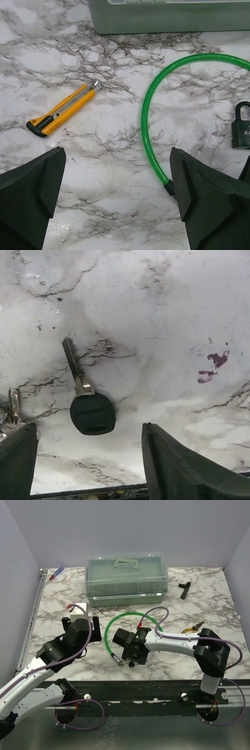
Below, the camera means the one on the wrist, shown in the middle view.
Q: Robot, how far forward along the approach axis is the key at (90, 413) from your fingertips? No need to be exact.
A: Roughly 2 cm ahead of the tips.
